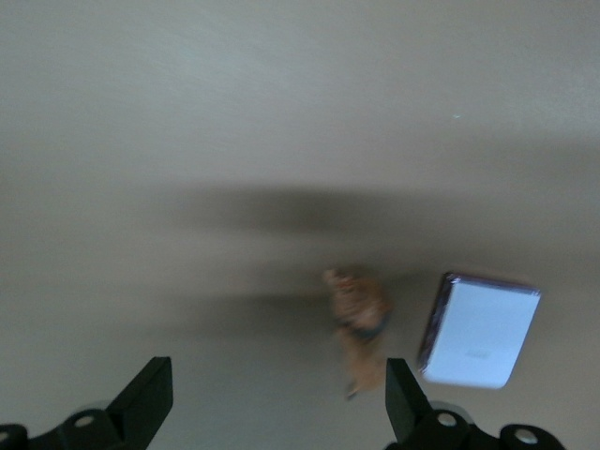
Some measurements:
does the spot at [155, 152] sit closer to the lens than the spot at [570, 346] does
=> Yes.
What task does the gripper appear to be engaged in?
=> Approaching small objects, possibly to grasp one
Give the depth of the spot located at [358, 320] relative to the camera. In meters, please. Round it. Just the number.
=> 0.21
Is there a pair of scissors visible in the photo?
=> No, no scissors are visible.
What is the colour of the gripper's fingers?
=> Black
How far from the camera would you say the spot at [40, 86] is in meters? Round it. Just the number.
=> 0.22
